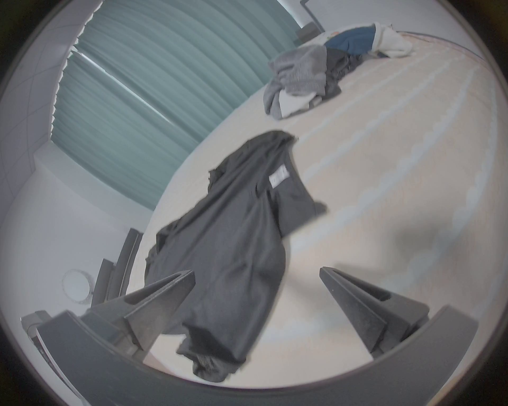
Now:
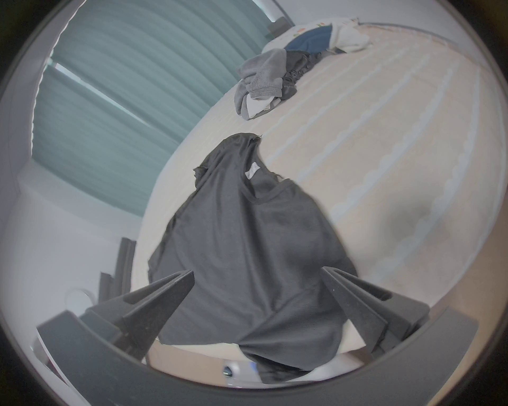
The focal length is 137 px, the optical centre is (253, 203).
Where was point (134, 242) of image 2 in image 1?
[141, 234]
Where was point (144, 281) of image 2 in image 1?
[140, 284]
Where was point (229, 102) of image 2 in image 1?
[255, 103]
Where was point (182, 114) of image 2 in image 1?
[205, 114]
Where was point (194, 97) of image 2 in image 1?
[219, 97]
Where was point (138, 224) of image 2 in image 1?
[148, 217]
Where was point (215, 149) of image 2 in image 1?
[236, 150]
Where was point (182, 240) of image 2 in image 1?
[184, 255]
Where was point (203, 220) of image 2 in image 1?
[212, 237]
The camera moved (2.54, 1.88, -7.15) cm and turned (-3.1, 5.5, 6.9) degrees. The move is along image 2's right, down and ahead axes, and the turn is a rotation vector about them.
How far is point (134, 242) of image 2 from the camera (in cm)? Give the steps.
Same point in image 1: (141, 234)
Lens distortion: too large to triangulate
Depth by eye ≈ 179.0 cm
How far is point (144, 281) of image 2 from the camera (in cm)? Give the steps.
Same point in image 1: (140, 284)
Lens distortion: too large to triangulate
Depth by eye ≈ 46.8 cm
